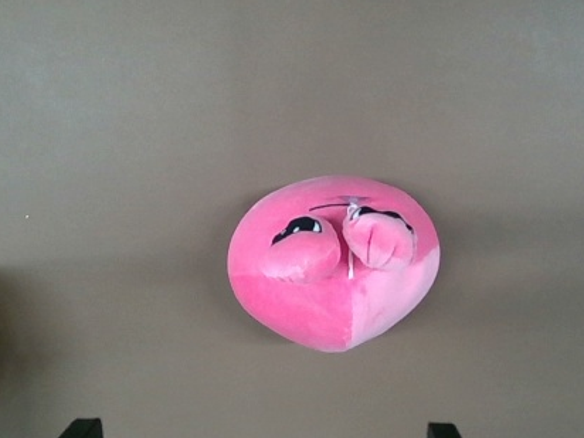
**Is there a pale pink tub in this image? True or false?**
false

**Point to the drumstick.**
This image doesn't seem to have a drumstick in it.

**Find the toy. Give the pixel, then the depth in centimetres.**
335,264, 38.1 centimetres

